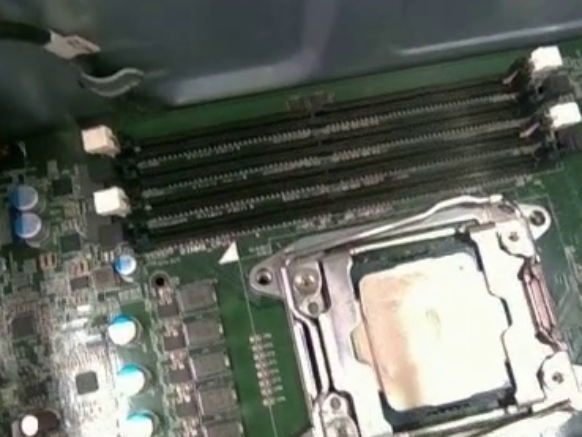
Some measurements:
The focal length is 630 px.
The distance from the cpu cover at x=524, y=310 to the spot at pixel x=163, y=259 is 11.6 centimeters.
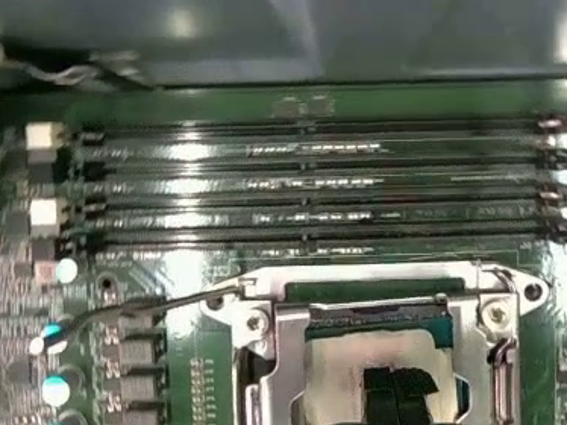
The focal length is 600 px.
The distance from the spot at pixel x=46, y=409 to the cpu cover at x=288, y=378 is 7.5 centimeters.
